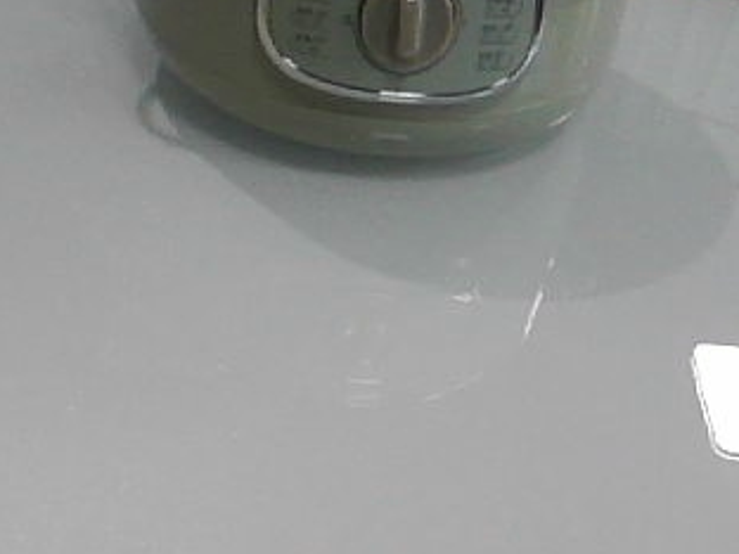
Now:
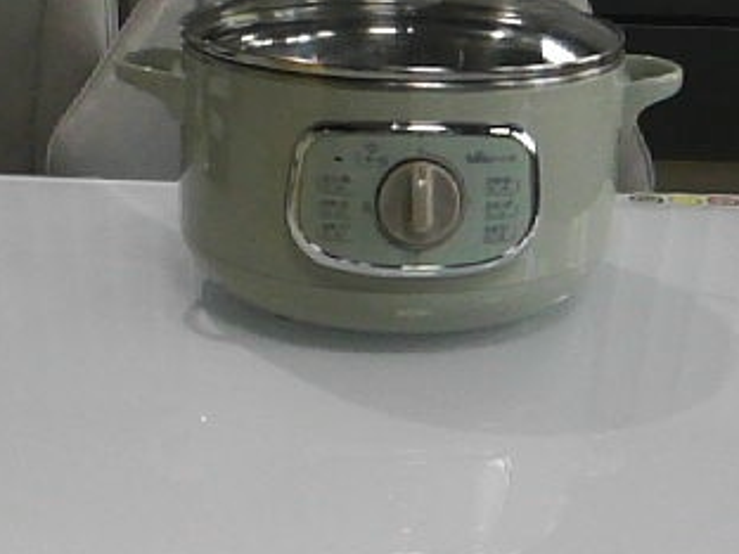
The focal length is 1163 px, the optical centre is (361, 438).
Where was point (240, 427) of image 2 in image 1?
[194, 266]
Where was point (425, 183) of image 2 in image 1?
[416, 0]
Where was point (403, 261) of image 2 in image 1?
[384, 86]
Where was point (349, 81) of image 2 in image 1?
out of view
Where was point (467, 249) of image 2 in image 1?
[457, 77]
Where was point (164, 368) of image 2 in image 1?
[114, 179]
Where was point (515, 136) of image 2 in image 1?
out of view
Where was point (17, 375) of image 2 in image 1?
out of view
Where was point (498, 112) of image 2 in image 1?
out of view
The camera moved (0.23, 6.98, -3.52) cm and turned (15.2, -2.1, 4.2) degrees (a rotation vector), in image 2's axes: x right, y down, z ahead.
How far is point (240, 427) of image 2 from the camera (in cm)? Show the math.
Match in image 1: (194, 266)
Lens distortion: small
Corrected for the turn = (194, 266) rotated by (-15.2, 2.1, -4.2) degrees = (237, 587)
Parallax in y = 587 - 427 = 160 px
Pixels from centre = 587 - 438 = 149 px
Depth = (focal length · move down - pixels from centre · move ahead) / parallax = (1163 · 6.98 - 149 · (-3.52)) / 160 = (8117.74 - (-524.48)) / 160 = 8642.22 / 160 = 54.0 cm
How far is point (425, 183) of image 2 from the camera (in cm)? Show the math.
Match in image 1: (416, 0)
Lens distortion: small
Corrected for the turn = (416, 0) rotated by (-15.2, 2.1, -4.2) degrees = (435, 322)
Parallax in y = 322 - 183 = 139 px
Pixels from centre = 322 - 438 = -116 px
Depth = (focal length · move down - pixels from centre · move ahead) / parallax = (1163 · 6.98 - (-116) · (-3.52)) / 139 = (8117.74 - 408.32) / 139 = 7709.42 / 139 = 55.5 cm
